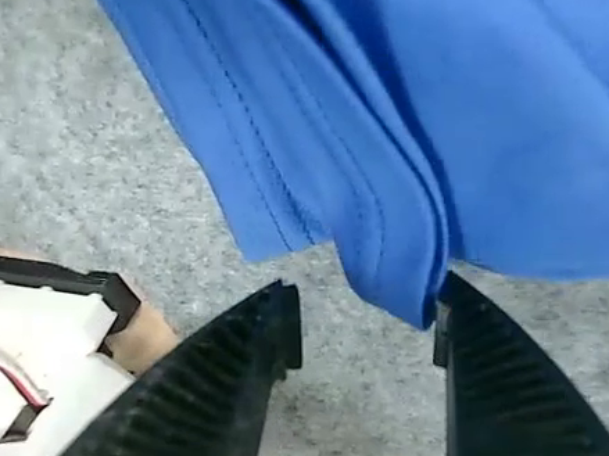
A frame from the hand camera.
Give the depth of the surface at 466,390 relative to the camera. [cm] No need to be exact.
About 10 cm from the camera.
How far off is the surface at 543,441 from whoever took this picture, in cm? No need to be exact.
Around 9 cm.
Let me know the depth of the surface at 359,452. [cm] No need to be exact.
22 cm, roughly.
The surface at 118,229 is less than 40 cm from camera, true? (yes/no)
yes
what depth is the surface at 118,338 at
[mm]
210 mm from the camera.
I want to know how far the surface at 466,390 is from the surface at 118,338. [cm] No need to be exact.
Estimated: 14 cm.
